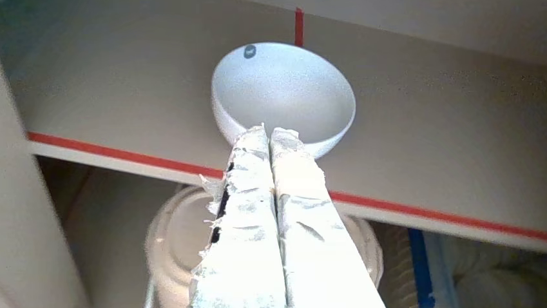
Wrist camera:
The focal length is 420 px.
Operator: Depth reading at the spot at (450, 167), in mm? Leave out the unit.
Robot: 420
Operator: Along the viewing direction, how far away is the spot at (136, 297), in mm? Leave out the unit.
Robot: 646
Operator: Tell me the distance from the viewpoint to the dish near (284, 91). [mm] Leave out the unit.
Robot: 386
Operator: From the camera's point of view, which is nearer: the spot at (459, 269) or the spot at (94, 237)?
Robot: spot at (459, 269)
Operator: Is the spot at (377, 124) less than 1000 mm away from where the picture was taken?
Robot: Yes.
Operator: Work out how far the dish near (284, 91) is from the spot at (142, 252). [mm] Leave out the unit.
Robot: 457
Operator: What is the depth separation between the spot at (158, 8) and the spot at (142, 252), the farther of the two, in mm? Leave out the unit.
Robot: 236
Operator: Could you work out the distance between the spot at (450, 167) and the spot at (459, 269), in mm? Leave out the unit.
Robot: 240
